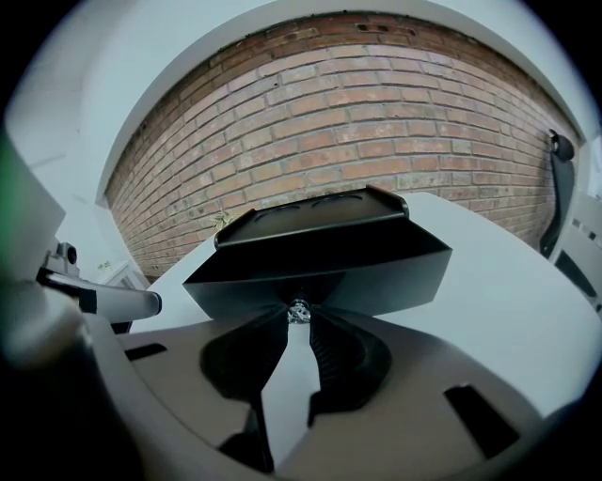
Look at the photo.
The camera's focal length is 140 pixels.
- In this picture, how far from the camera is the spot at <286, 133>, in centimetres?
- The spot at <286, 133> lies at roughly 38.6 centimetres from the camera.
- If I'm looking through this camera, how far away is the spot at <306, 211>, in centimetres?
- The camera sees the spot at <306, 211> at a depth of 19.0 centimetres.
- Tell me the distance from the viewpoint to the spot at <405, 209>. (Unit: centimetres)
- The depth of the spot at <405, 209> is 13.5 centimetres.
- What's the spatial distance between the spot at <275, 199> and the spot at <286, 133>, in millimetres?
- The direct distance between the spot at <275, 199> and the spot at <286, 133> works out to 223 millimetres.
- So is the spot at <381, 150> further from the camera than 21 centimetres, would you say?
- Yes.
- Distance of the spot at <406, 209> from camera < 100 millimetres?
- No.
